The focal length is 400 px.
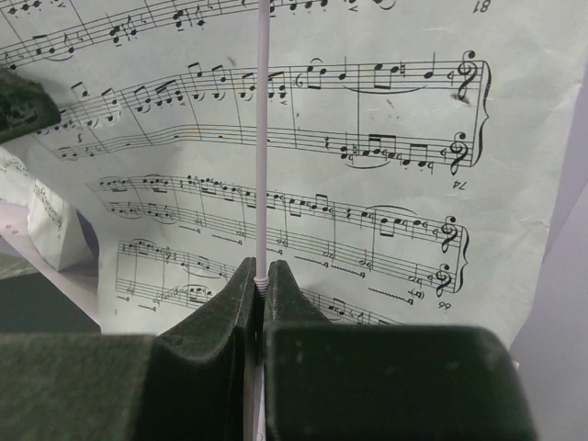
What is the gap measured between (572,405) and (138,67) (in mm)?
641

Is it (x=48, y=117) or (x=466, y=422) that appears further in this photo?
(x=48, y=117)

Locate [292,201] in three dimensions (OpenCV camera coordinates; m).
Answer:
(-0.001, -0.008, 0.173)

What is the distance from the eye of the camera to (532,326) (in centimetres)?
66.5

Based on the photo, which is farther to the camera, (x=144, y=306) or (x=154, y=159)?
(x=144, y=306)

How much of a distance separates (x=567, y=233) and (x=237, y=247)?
62.2cm

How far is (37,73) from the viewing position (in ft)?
0.49

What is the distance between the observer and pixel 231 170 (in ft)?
0.57

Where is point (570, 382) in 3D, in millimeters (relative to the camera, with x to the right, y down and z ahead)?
(371, 218, 542)

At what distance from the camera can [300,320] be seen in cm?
8.7

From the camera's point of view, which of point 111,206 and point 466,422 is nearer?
point 466,422

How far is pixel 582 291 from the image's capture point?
555 mm

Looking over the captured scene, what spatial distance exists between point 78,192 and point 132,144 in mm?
41

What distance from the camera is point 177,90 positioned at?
0.16 meters

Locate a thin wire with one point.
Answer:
[261, 138]

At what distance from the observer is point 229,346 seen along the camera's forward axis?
70 millimetres

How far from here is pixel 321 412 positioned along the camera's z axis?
0.03 meters

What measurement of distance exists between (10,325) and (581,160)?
3.188ft
